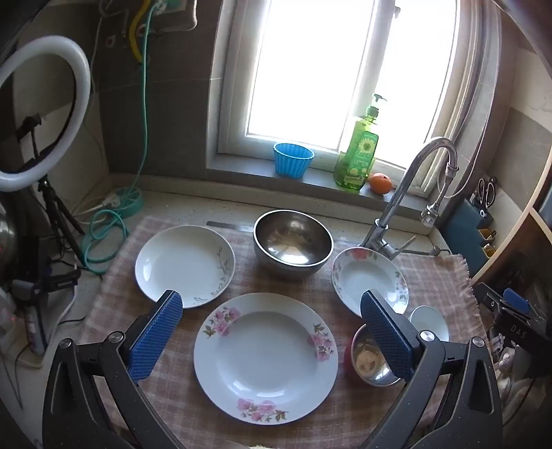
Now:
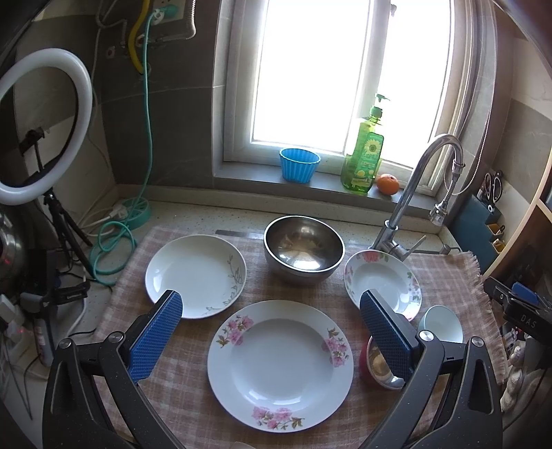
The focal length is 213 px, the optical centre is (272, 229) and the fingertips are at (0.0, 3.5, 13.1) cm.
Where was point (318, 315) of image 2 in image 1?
[304, 309]
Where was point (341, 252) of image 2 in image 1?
[329, 248]
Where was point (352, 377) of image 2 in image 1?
[336, 372]
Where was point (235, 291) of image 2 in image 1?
[223, 283]
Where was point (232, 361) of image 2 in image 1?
[218, 351]
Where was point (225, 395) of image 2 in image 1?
[211, 386]
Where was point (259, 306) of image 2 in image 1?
[247, 298]
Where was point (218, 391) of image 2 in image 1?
[204, 382]
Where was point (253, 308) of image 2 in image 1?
[240, 300]
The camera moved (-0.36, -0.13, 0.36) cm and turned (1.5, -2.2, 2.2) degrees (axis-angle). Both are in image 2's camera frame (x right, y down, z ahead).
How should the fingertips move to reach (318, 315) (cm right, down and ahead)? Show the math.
Match in image 1: (304, 309)
Lens distortion: small
With the camera's turn undone = (304, 309) rotated by (-1.5, 2.2, -2.2) degrees = (316, 315)
Shift in x = 316 − 318 = -2 px, too small to triangulate
Estimated depth ≈ 30.8 cm
Right of the camera ≈ 7.2 cm
Down from the camera ≈ 13.4 cm
From the fingertips = (right, down, depth) − fingertips = (7.2, 13.4, 30.8) − (0.0, 3.5, 13.1) = (7.2, 9.9, 17.7) cm
Is that point where the fingertips would close? no
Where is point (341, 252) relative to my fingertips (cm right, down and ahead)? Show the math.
Match in image 1: (329, 248)
Lens distortion: small
With the camera's turn undone = (329, 248) rotated by (-1.5, 2.2, -2.2) degrees = (339, 251)
Shift in x = 339 − 341 = -2 px, too small to triangulate
Estimated depth ≈ 35.9 cm
Right of the camera ≈ 12.1 cm
Down from the camera ≈ 4.1 cm
From the fingertips = (right, down, depth) − fingertips = (12.1, 4.1, 35.9) − (0.0, 3.5, 13.1) = (12.1, 0.6, 22.8) cm
Is that point where the fingertips would close? no
